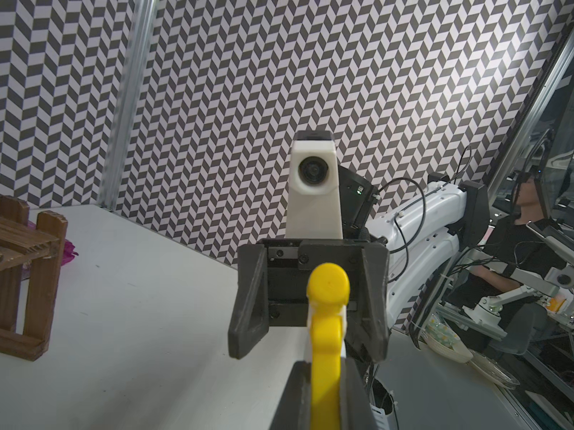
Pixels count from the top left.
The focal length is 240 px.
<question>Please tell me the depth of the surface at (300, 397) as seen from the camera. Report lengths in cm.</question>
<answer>It's 6.9cm away.</answer>
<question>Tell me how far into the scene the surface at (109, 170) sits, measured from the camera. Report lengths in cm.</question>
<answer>72.2cm, roughly.</answer>
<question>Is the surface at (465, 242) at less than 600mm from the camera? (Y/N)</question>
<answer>Y</answer>
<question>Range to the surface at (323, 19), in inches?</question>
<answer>That's 24.9in.</answer>
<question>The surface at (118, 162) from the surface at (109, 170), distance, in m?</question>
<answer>Straight line: 0.029m.</answer>
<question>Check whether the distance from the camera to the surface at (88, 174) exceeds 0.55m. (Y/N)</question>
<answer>Y</answer>
